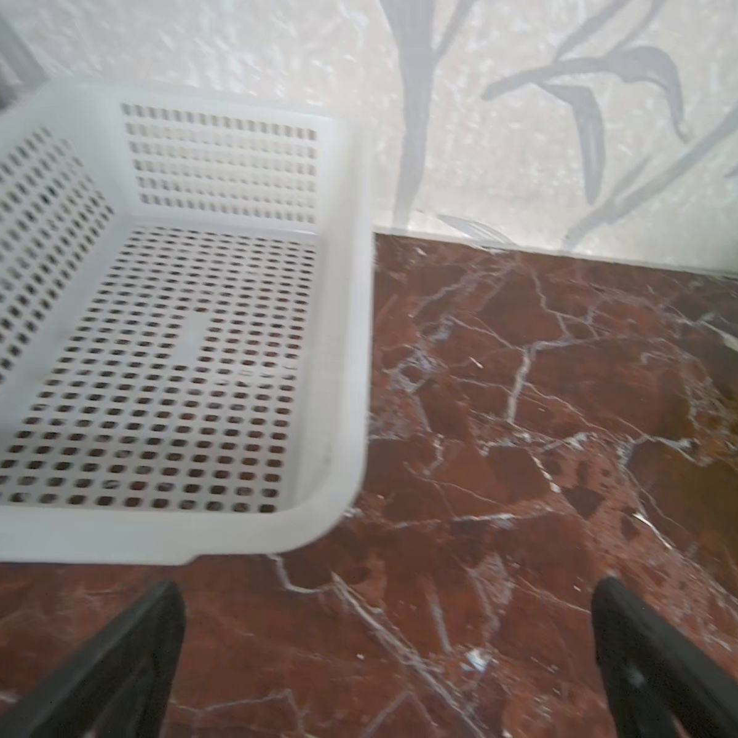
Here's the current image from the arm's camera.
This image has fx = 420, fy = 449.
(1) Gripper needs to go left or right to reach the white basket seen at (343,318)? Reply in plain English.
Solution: To line up with the white basket seen at (343,318), the gripper must shift left.
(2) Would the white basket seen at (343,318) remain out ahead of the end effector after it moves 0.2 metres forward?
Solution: Nope.
